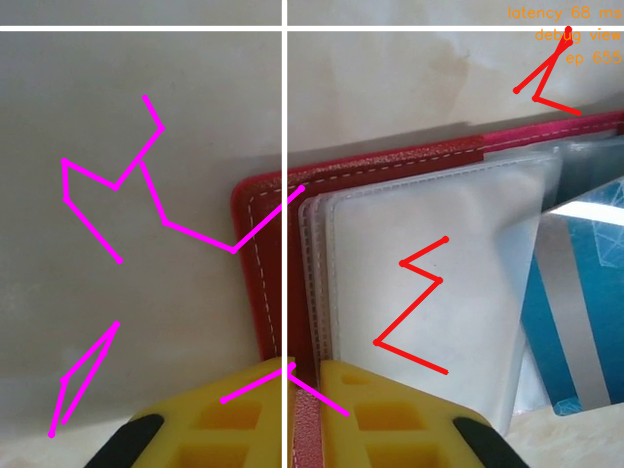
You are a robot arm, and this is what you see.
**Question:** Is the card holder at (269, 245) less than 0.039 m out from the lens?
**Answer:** No.

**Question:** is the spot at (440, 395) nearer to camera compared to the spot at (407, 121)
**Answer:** No.

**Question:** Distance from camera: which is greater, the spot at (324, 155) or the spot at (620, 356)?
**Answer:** The spot at (620, 356).

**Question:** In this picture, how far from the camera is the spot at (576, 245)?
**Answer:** 0.094 m.

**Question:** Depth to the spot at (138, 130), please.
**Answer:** 0.067 m.

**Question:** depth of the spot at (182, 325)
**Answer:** 0.085 m.

